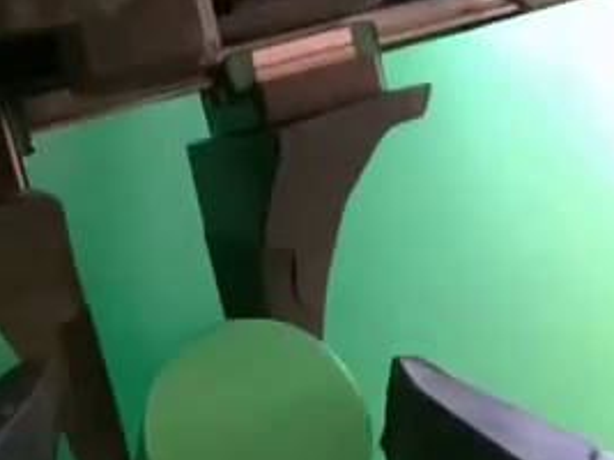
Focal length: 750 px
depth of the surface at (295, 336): 9.9 centimetres
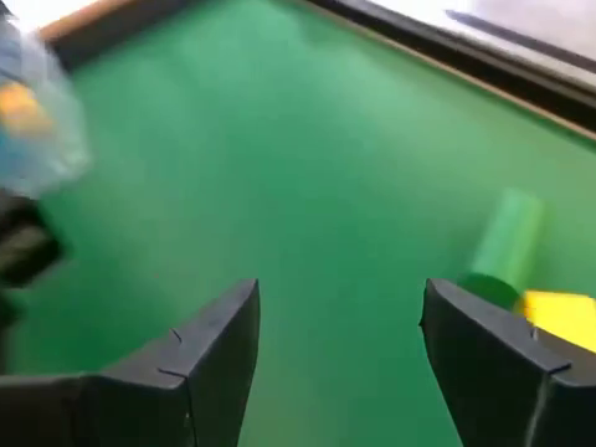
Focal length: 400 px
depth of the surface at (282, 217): 29.0 centimetres
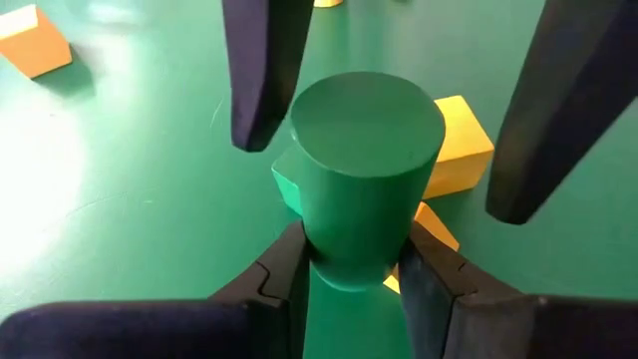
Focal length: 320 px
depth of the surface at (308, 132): 5.9 centimetres
